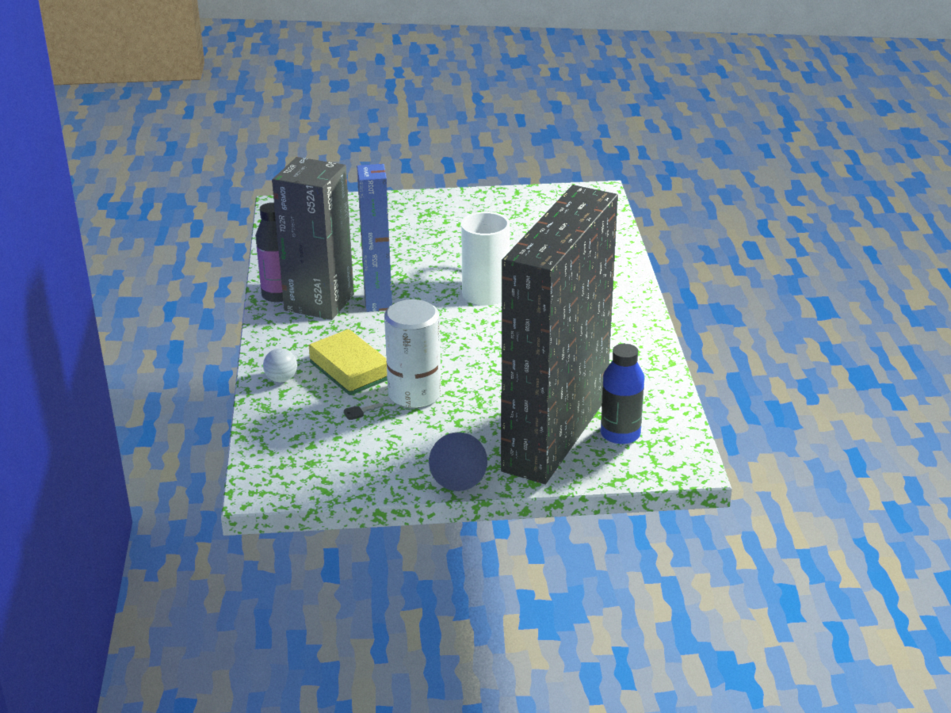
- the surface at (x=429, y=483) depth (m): 1.65
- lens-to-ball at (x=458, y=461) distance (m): 1.60
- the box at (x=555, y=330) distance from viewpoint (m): 1.55
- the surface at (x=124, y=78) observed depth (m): 4.30
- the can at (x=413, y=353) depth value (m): 1.73
